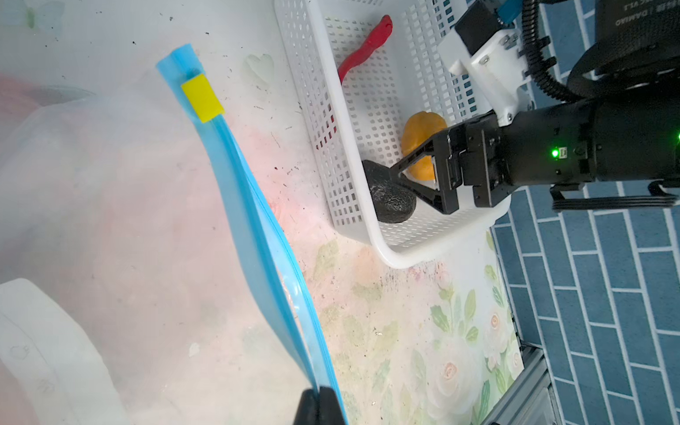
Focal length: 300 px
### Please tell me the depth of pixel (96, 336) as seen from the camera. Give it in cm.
The camera is 21.5 centimetres from pixel (96, 336).

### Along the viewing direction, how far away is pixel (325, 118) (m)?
Pixel (325, 118) sits about 0.313 metres away.

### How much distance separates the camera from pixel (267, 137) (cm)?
33.3 centimetres or so.

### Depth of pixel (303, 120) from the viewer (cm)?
It's about 36.5 centimetres away.

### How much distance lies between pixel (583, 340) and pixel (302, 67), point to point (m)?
Best guess: 0.670 metres.

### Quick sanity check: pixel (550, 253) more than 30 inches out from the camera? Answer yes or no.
no

